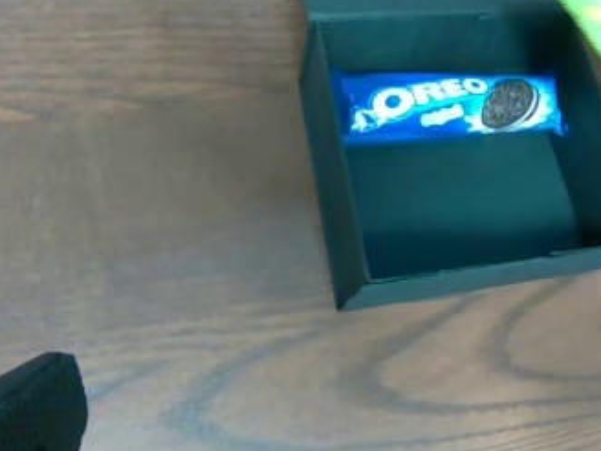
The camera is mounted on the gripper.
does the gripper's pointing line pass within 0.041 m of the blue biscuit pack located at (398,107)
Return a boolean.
false
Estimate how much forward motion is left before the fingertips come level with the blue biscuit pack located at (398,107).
33.3 cm
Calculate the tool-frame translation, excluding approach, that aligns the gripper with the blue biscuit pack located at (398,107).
3.3 cm to the right, 7.1 cm down
